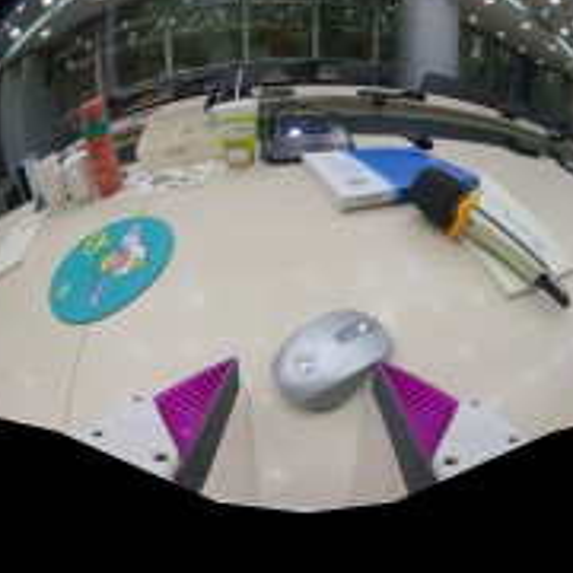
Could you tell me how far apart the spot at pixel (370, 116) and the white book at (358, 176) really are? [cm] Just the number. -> 146.6
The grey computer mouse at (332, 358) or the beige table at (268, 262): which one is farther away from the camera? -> beige table
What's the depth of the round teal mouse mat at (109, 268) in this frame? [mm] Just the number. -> 318
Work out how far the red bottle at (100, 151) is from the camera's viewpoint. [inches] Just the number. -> 17.0
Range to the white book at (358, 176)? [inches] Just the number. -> 16.1
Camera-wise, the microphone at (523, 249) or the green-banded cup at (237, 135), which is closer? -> microphone
